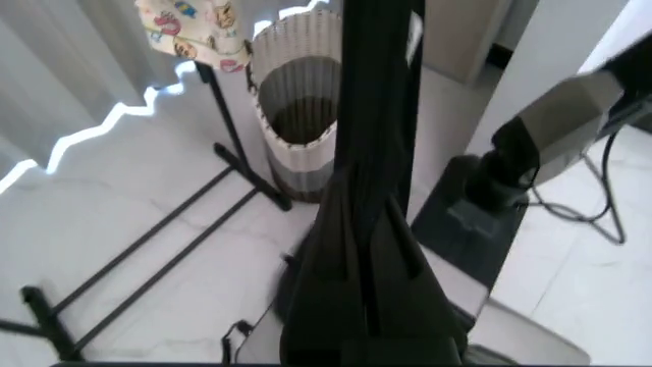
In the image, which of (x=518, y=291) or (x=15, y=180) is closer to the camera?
(x=518, y=291)

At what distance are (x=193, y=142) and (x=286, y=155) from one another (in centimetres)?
67.3

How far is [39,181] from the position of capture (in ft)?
3.866

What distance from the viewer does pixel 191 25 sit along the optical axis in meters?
0.657

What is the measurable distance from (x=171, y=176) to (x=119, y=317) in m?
0.483

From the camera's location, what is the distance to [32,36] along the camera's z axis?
964 millimetres

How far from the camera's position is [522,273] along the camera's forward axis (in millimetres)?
971

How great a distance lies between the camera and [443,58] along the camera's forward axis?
4.592 ft

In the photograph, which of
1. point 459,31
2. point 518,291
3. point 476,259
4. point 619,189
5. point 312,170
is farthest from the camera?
point 459,31

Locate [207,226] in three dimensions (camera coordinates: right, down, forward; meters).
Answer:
(-0.380, 0.136, 1.085)

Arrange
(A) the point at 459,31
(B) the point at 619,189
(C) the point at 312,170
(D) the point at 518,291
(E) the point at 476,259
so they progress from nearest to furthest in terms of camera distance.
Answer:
(E) the point at 476,259, (C) the point at 312,170, (D) the point at 518,291, (B) the point at 619,189, (A) the point at 459,31

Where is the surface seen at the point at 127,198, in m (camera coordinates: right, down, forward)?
(-0.682, 0.045, 1.147)

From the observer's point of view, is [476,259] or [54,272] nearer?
[476,259]

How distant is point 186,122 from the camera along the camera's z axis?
4.338 feet

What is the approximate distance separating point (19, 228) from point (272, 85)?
37.93 inches

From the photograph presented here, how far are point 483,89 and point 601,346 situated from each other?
0.980 m

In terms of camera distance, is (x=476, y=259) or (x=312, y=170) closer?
(x=476, y=259)

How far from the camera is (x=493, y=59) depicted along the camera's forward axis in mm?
1434

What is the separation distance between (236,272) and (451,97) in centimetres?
107.7

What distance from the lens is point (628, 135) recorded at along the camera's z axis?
1249 mm

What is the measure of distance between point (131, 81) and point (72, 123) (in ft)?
0.856

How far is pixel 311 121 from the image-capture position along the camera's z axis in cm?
122.2

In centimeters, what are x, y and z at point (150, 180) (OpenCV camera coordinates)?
(-62.0, -1.6, 118.2)
